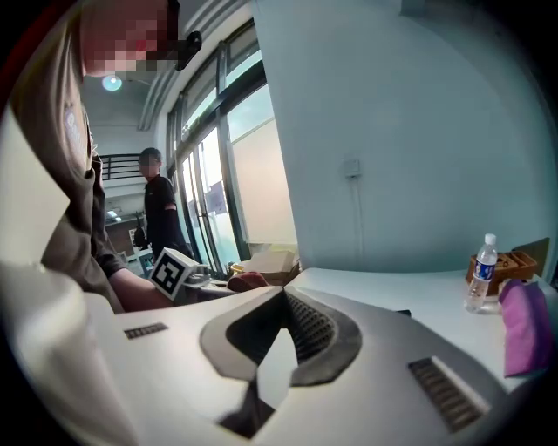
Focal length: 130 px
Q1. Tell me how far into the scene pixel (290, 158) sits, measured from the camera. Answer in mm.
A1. 724 mm

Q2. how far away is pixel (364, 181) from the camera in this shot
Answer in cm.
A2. 56.0 cm

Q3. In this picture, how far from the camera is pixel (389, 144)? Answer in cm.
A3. 45.8 cm

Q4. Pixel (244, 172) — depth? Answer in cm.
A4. 132.4 cm

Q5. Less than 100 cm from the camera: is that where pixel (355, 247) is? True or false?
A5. True

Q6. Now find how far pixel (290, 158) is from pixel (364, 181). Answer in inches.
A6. 16.6 in

